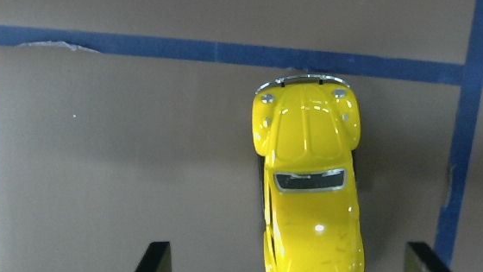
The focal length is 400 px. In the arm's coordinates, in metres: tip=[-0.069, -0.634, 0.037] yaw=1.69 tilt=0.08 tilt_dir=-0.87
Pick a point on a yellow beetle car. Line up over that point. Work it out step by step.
Yellow beetle car: at (306, 124)
Where the gripper would land: (285, 247)
Error right in the picture ~ 0.009 m
Error up in the picture ~ 0.050 m
Picture right, in the arm's axes = (cos(yaw), sin(yaw)) = (cos(1.69), sin(1.69)) = (-0.119, 0.993)
Picture up, in the arm's axes = (-sin(yaw), cos(yaw)) = (-0.993, -0.119)
Move = error right * picture right + error up * picture up = 0.009 * (-0.119, 0.993) + 0.050 * (-0.993, -0.119) = (-0.051, 0.003) m
New position = tip + move = (-0.069, -0.634) + (-0.051, 0.003) = (-0.120, -0.631) m
Length of the move = sqrt((-0.051)**2 + 0.003**2) = 0.051 m
Lined up before the move (within 0.02 m)? 0.051 >= 0.02, so no
